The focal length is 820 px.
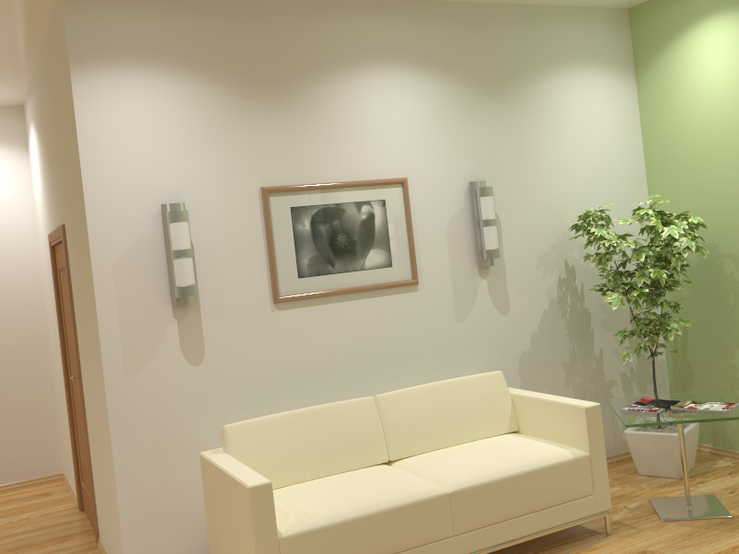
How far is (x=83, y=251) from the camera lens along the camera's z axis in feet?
15.3

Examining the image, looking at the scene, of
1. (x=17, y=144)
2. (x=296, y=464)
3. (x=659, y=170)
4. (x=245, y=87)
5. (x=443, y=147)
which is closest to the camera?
(x=296, y=464)

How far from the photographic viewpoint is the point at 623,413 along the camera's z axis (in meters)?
4.85

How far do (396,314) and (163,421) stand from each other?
159cm

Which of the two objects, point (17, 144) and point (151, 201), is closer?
point (151, 201)

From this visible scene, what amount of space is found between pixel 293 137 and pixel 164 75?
83 centimetres

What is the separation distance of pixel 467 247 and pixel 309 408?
161cm

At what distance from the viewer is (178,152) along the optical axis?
15.2 feet

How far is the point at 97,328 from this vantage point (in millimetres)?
4486

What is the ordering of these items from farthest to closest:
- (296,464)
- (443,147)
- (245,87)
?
(443,147) > (245,87) > (296,464)

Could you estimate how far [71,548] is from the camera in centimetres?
539

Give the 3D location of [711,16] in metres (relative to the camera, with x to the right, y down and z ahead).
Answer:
(2.33, -1.78, 5.52)

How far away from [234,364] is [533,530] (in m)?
1.90

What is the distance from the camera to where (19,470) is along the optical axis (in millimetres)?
7188

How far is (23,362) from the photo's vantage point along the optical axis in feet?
23.7

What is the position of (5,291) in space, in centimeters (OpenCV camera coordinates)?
(-320, 12, 715)

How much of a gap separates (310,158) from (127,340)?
60.4 inches

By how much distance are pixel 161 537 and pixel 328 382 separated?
1289mm

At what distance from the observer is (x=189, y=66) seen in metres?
4.67

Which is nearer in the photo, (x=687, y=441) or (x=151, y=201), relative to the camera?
(x=151, y=201)

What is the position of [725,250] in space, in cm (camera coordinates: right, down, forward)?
(247, -18, 566)

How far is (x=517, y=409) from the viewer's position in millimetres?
5145

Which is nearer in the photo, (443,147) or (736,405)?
(736,405)
